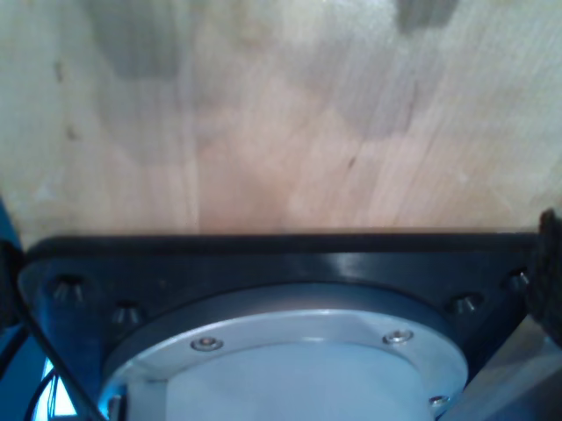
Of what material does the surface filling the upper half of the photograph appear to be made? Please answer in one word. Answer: Wood
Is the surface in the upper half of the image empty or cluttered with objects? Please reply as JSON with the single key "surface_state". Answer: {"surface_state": "empty"}
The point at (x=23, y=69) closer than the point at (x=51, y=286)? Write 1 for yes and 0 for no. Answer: 1
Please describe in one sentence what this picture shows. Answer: The picture shows a pale wooden surface above a black plate, in front of which is a round, silver-grey flange fitted with screws, with dark cables at the left edge.
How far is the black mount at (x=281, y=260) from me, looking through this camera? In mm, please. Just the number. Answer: 134
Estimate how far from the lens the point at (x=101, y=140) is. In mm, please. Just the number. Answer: 108
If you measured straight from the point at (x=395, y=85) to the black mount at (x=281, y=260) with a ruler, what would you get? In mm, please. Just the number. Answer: 52
